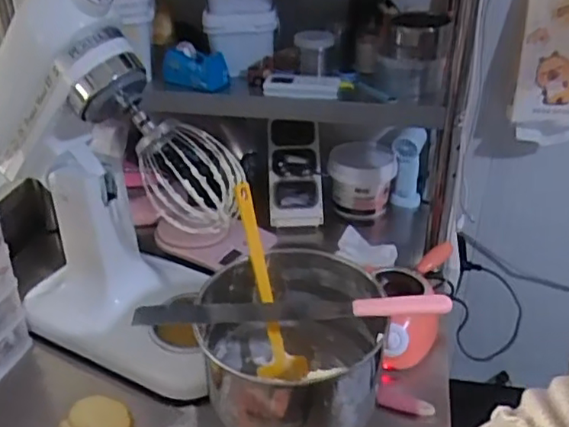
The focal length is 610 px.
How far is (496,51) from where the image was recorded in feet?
3.427

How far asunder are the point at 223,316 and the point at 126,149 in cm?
52.1

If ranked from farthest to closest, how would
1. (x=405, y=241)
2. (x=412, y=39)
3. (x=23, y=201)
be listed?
(x=405, y=241) → (x=23, y=201) → (x=412, y=39)

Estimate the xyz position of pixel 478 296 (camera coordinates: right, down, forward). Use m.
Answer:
(0.360, 0.153, 1.135)

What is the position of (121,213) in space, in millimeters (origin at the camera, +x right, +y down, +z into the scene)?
(-242, -1, 901)

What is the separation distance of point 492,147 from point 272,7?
1.703ft

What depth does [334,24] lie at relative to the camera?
1.110 m

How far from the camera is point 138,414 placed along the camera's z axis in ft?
2.846

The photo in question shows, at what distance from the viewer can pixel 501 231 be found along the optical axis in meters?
1.280

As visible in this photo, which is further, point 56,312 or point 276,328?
point 56,312

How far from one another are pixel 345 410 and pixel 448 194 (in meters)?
0.458

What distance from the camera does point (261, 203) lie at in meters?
1.156

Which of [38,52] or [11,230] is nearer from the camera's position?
[38,52]

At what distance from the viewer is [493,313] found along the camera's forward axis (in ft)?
3.803

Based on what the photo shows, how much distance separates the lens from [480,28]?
0.962m

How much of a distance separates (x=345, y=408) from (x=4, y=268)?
0.516 m

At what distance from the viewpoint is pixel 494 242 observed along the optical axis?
1.287 metres

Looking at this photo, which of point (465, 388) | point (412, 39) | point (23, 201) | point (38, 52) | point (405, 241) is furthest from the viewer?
point (465, 388)

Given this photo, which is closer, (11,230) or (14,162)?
(14,162)

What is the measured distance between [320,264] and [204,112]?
0.356 metres

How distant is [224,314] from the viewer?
2.343 ft

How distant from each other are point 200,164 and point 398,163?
1.634ft

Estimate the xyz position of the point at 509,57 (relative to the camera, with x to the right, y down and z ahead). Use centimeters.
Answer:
(40.3, -27.9, 109.4)
